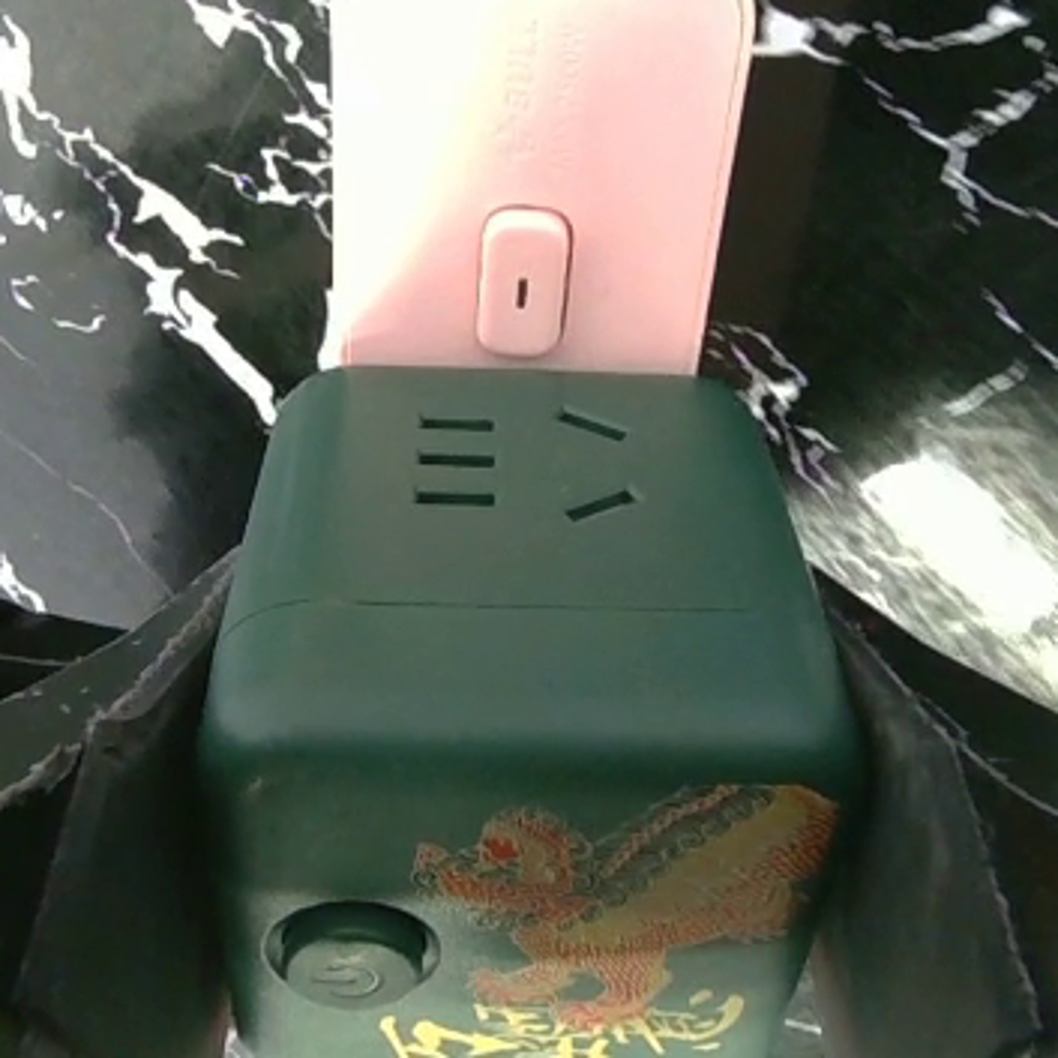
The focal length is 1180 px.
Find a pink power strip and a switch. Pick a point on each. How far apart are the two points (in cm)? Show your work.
Pink power strip: pixel (540, 49), depth ≈ 11.9 cm
Switch: pixel (529, 244), depth ≈ 12.9 cm
Gap across the image ≈ 1.8 cm
Depth gap = 12.9 - 11.9 = 1.0 cm
Distance = √(gap across the image² + depth gap²) = √(1.8² + 1.0²) = 2.1 cm
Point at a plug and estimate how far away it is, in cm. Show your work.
Pixel: (534, 762)
Edge pixels: (202, 726), (855, 726)
Apparent size = 855 - 202 = 653 px
Physical size ≈ 5.5 cm
Distance = focal length · physical size / apparent size = 1180 · 5.5 / 653 = 9.9 cm
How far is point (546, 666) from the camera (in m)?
0.10
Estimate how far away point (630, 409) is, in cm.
12.9
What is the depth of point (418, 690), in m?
0.10
